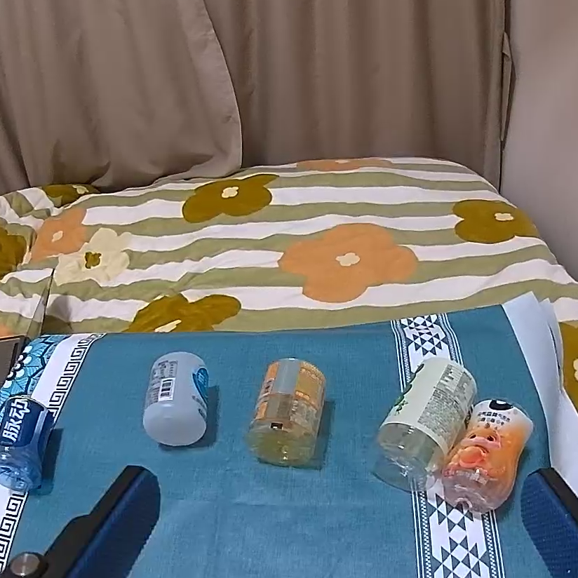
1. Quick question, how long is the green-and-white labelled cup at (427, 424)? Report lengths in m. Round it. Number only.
0.12
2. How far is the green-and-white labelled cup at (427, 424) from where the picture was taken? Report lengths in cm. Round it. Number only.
34
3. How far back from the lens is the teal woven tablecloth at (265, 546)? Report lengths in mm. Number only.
330
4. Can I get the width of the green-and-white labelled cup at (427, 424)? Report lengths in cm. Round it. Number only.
6
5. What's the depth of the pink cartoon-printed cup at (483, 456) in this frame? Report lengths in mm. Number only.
314
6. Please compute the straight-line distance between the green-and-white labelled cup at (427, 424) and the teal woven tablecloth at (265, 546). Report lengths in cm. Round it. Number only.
17
